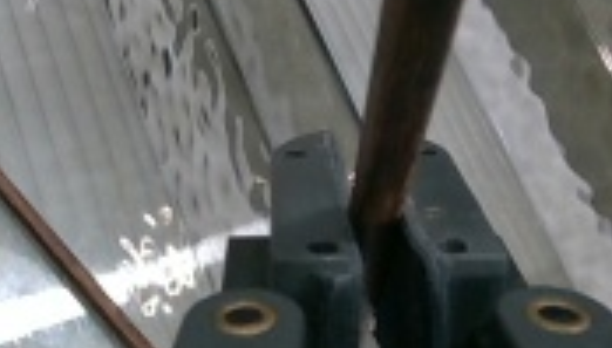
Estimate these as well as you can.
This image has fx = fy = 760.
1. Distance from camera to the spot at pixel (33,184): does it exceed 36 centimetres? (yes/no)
no
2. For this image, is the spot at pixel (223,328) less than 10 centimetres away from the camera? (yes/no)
yes
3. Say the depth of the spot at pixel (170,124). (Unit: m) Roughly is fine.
0.28 metres
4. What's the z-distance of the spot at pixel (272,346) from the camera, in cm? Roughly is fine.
7 centimetres
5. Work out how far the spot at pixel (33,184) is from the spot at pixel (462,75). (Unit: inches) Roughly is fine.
9 inches
